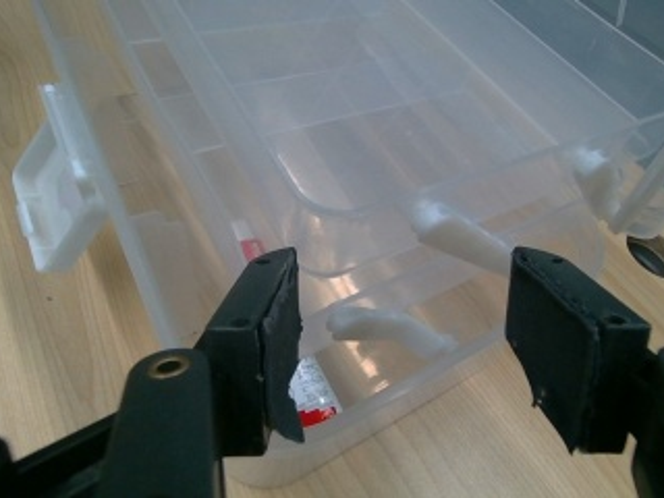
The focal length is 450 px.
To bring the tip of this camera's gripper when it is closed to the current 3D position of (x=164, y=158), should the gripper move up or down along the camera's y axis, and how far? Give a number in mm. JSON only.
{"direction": "up", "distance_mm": 70}

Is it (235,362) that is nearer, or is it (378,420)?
(235,362)

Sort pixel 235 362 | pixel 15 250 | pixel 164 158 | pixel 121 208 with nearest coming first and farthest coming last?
pixel 235 362 < pixel 121 208 < pixel 15 250 < pixel 164 158

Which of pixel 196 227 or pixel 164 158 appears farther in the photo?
pixel 164 158

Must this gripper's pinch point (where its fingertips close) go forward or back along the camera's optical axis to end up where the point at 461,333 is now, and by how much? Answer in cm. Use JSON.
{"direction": "forward", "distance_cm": 16.0}

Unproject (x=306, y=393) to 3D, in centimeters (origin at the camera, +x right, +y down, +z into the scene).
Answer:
(-1.3, 7.5, 23.7)

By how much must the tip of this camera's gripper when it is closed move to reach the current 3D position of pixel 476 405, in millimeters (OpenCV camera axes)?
(63, 81, 135)

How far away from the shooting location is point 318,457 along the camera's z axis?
21.9cm

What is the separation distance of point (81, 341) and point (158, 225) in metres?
0.110

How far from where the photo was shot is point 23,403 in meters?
0.221

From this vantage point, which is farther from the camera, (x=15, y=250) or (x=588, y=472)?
(x=15, y=250)

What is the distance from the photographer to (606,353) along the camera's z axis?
6.7 centimetres

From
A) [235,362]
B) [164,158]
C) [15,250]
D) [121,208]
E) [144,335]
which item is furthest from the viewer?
[164,158]

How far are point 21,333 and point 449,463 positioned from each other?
0.748ft

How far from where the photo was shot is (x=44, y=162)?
0.224 meters

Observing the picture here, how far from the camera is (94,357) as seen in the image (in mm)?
237

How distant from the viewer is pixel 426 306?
280mm

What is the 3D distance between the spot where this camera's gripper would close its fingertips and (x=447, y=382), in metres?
0.165

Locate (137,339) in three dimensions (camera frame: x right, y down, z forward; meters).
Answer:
(-0.102, 0.048, 0.246)

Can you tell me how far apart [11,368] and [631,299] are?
38.1 cm

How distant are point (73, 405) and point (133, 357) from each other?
0.032 metres

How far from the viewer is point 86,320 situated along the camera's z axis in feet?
0.815

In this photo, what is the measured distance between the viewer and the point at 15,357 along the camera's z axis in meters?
0.233

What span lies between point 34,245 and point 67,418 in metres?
0.081

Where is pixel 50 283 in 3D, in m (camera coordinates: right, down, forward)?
(-0.154, 0.019, 0.259)

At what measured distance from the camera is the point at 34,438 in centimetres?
21.2

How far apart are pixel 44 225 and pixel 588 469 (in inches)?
11.71
